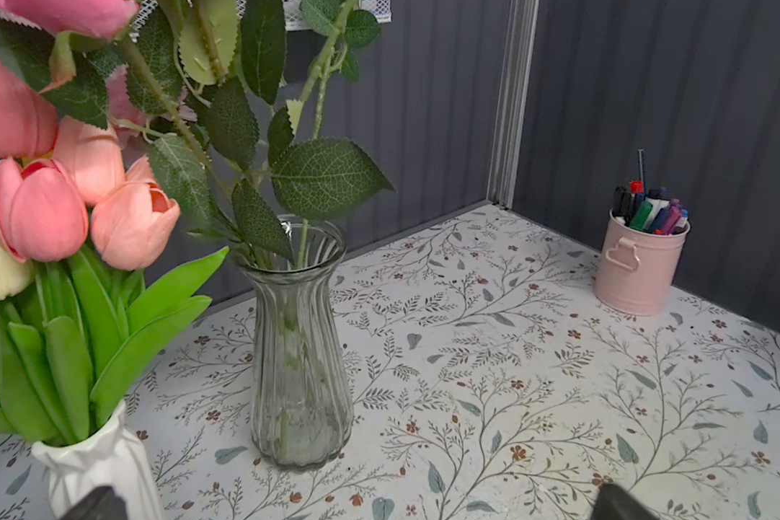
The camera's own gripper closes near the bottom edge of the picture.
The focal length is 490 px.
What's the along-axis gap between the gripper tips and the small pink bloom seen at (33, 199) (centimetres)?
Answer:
The small pink bloom seen at (33, 199) is 12.6 cm ahead.
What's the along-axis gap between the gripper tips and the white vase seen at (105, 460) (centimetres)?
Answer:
The white vase seen at (105, 460) is 13.8 cm ahead.
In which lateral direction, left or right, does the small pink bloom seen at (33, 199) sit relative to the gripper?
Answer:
Should be left.
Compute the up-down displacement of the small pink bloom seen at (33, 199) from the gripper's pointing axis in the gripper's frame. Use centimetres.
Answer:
I'd say 0.8 cm up.
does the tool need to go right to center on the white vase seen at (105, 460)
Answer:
no
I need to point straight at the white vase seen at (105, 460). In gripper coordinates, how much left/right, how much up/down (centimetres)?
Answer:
The alignment correction needed for the white vase seen at (105, 460) in the gripper's own frame is 14.8 cm left and 15.6 cm down.
